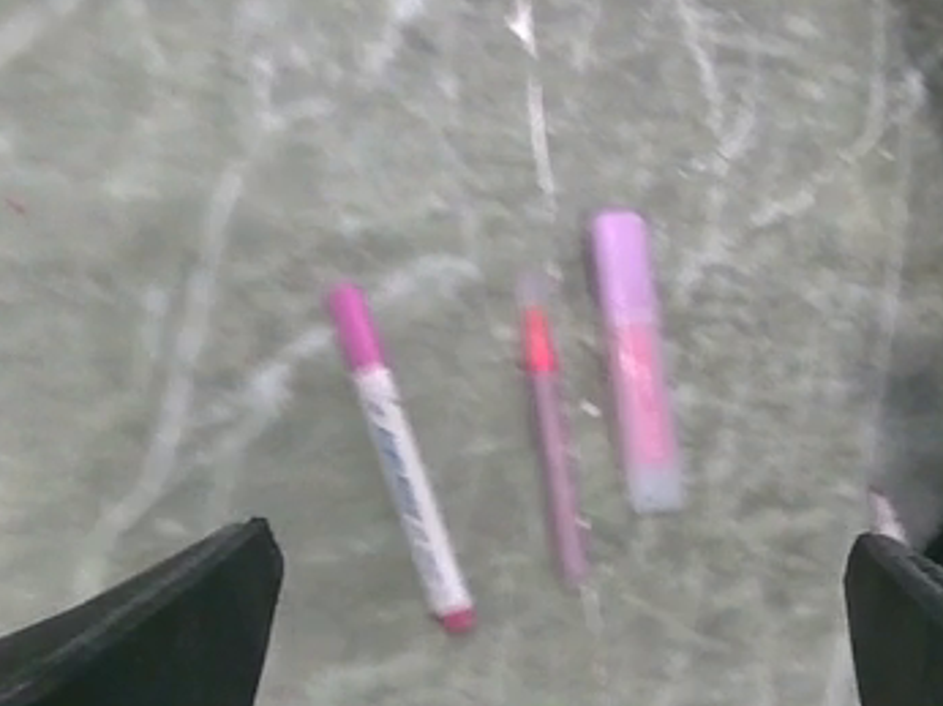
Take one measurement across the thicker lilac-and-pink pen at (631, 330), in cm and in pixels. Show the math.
True size ≈ 11.7 cm
Edges: (614, 212), (659, 511)
Apparent size = √((659 − 614)² + (511 − 212)²) = 302 px
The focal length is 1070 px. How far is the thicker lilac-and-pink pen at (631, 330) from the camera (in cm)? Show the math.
Depth = focal length × true size / apparent size = 1070 × 11.7 / 302 = 41.5 cm
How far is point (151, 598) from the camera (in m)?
0.112
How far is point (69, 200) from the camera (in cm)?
33.1
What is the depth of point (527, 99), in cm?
42.9
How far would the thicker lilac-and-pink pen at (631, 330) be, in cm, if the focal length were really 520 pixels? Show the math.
Depth = focal length × true size / apparent size = 520 × 11.7 / 302 = 20.1 cm
